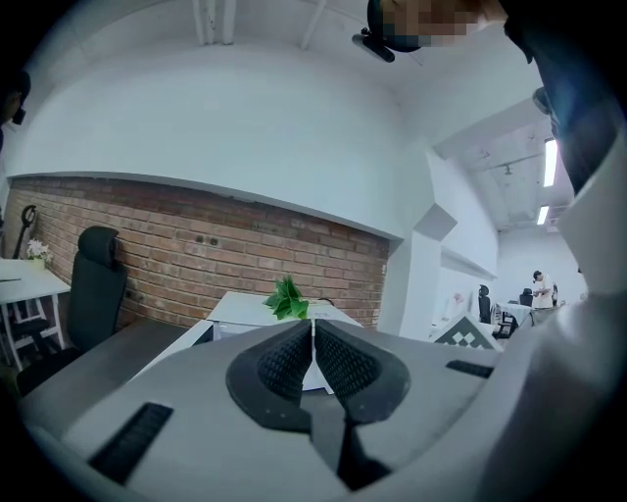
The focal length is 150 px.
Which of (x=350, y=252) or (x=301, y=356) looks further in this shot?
(x=350, y=252)

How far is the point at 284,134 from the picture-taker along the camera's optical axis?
625 millimetres

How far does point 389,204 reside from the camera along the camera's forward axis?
0.84 metres

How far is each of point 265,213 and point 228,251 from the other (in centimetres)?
26.1

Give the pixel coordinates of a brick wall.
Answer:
(147, 255)

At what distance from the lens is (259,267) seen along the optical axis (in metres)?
0.69

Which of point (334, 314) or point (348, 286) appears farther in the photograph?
point (348, 286)

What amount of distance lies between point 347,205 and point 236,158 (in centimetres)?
56.6

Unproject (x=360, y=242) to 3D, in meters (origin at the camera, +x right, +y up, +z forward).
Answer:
(0.300, 0.044, 0.908)

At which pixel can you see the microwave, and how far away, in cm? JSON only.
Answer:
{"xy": [246, 312], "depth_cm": 38.2}

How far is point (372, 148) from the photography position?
831 mm

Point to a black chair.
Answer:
[93, 284]

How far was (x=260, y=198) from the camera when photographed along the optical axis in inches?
24.20

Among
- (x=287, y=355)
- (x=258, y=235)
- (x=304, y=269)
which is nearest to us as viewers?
(x=287, y=355)

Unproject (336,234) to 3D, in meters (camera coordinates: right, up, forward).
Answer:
(0.139, 0.087, 0.850)

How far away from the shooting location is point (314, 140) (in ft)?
2.24

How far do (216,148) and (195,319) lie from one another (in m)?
0.80

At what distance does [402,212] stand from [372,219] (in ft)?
0.96

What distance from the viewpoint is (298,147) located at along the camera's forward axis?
0.65 m

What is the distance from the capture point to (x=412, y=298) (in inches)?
31.69
